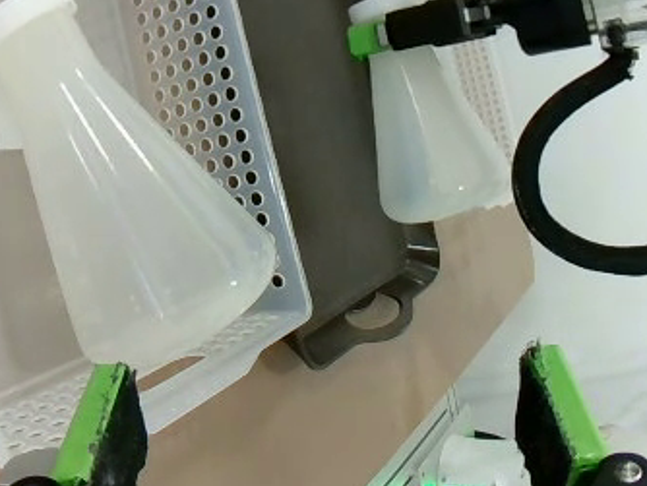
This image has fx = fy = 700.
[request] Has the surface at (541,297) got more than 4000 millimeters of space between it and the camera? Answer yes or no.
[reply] no
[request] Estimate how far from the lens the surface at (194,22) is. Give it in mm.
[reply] 379 millimeters
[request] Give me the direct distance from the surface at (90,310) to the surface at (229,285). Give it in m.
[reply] 0.061 meters
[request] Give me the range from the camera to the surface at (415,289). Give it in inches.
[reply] 25.4 inches
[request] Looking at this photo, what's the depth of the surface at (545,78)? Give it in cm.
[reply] 169.3 centimeters
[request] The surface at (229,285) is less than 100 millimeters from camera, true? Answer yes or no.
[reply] no
